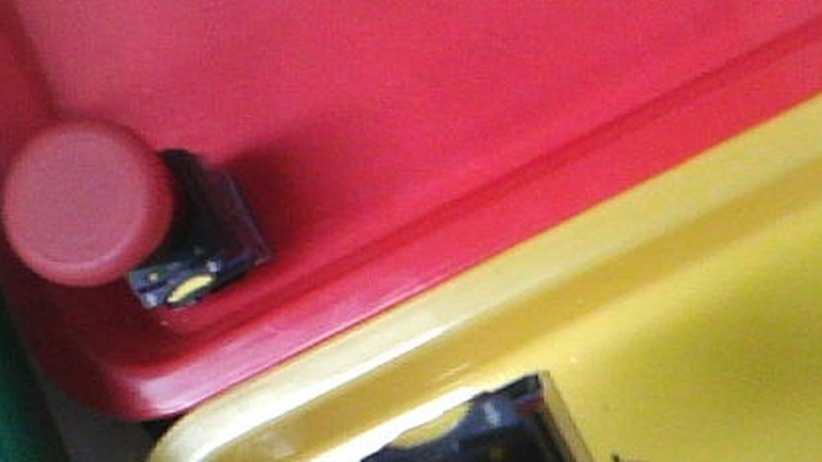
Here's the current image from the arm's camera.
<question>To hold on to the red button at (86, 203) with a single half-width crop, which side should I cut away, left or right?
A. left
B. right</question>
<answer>B. right</answer>
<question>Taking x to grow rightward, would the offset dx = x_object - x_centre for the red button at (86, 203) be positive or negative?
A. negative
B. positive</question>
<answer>A. negative</answer>
